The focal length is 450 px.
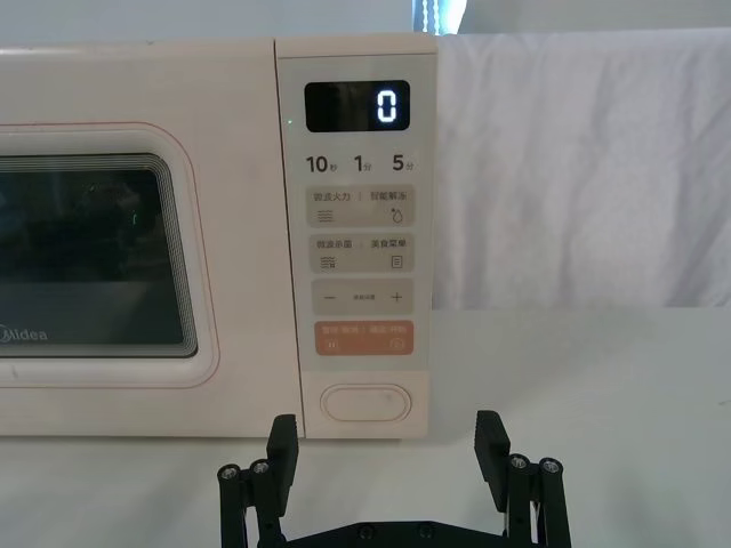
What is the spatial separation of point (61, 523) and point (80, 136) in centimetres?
21.5

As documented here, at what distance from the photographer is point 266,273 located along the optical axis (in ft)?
0.842

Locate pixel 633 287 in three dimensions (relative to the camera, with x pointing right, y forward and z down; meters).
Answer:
(0.363, 0.603, 0.014)

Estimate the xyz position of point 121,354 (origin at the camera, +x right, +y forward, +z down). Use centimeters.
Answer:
(-15.4, 28.3, 4.9)

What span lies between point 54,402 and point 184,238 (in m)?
0.152

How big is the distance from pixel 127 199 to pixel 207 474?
0.577 ft

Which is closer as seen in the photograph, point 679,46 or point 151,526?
point 151,526

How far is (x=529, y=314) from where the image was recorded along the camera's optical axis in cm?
50.3

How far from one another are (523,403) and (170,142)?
306mm

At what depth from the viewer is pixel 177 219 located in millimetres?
250

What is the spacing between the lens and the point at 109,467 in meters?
0.290

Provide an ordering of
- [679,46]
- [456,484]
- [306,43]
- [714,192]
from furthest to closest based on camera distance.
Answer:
[714,192]
[679,46]
[456,484]
[306,43]

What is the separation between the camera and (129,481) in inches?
10.99

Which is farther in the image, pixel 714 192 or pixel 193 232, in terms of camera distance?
pixel 714 192

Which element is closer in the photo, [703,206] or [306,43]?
[306,43]

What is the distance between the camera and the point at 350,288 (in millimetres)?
257

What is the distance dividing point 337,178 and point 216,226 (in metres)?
0.073

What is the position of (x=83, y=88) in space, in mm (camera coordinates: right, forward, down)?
(-141, 224, -95)

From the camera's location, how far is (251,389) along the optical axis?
11.20 inches

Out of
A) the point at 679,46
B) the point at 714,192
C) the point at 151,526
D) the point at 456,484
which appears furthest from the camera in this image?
the point at 714,192

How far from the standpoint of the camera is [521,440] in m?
0.313

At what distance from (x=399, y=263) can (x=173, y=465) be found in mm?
199

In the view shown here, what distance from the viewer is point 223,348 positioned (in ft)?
0.903
